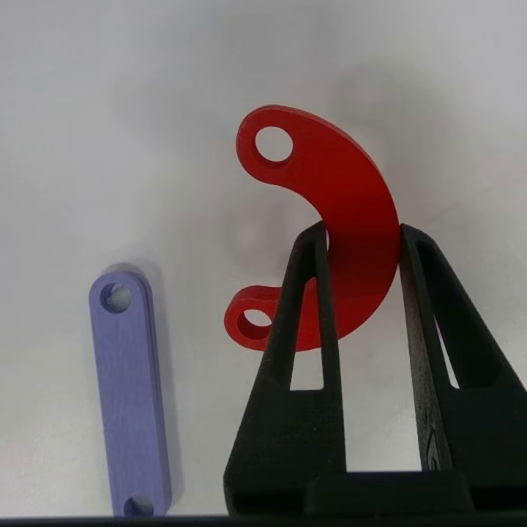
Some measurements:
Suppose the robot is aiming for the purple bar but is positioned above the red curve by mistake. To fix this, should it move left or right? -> left
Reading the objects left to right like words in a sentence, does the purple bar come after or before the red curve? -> before
